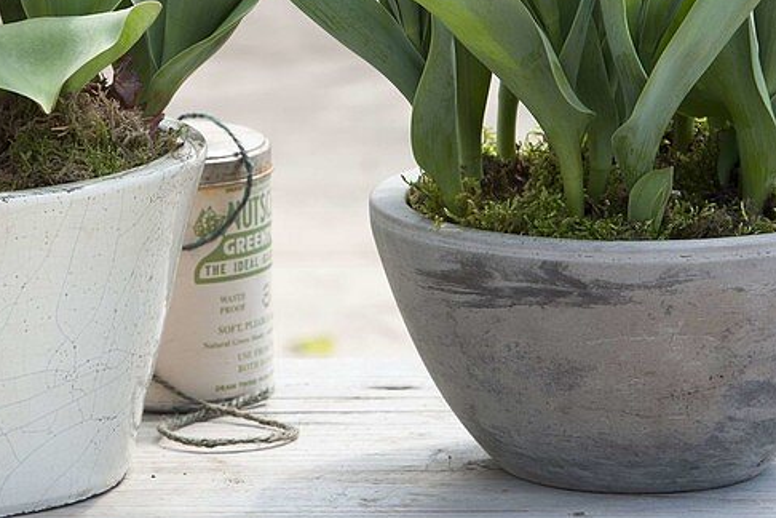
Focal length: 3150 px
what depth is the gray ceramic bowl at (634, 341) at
Roughly 1.32 m.
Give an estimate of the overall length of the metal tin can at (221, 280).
Roughly 0.13 m.
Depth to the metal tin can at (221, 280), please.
Roughly 1.52 m.
